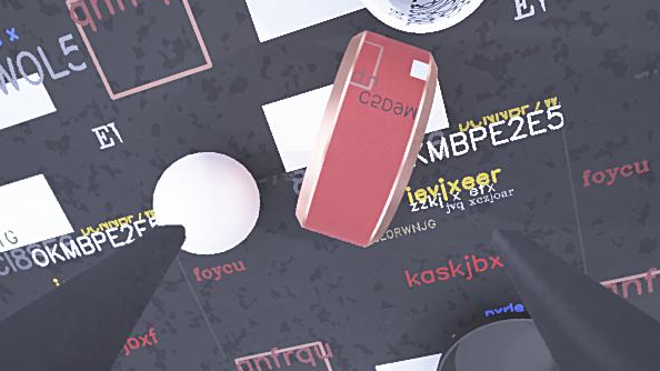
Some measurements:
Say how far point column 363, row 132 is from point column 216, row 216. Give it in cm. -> 9.0 cm.
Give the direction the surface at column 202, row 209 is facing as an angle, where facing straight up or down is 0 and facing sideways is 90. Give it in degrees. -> 22 degrees.
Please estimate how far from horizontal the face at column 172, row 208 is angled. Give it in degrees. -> 23 degrees.
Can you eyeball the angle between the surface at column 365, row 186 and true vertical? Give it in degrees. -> 86 degrees.
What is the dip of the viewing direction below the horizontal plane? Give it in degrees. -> 69 degrees.
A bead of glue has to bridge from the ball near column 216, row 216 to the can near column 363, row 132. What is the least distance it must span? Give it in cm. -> 2.6 cm.
